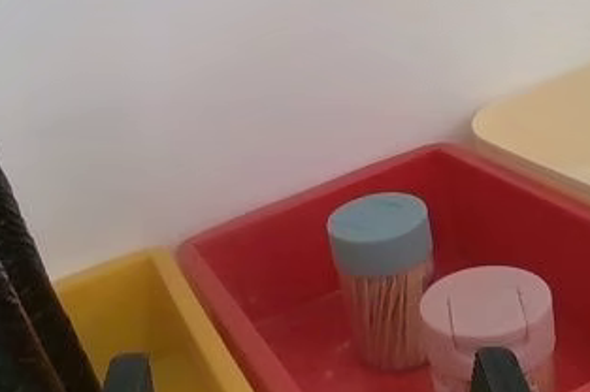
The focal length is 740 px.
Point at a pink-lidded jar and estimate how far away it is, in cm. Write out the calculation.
Pixel: (481, 306)
Endpoints: (428, 356), (555, 338)
Size in the image = sqrt((555 - 428)^2 + (356 - 338)^2) = 128 px
Physical size ≈ 4.8 cm
Depth = focal length * physical size / size in the image = 740 * 4.8 / 128 = 27.8 cm
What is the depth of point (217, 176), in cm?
42.0
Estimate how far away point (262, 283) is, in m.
0.448
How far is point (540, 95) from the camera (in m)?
0.499
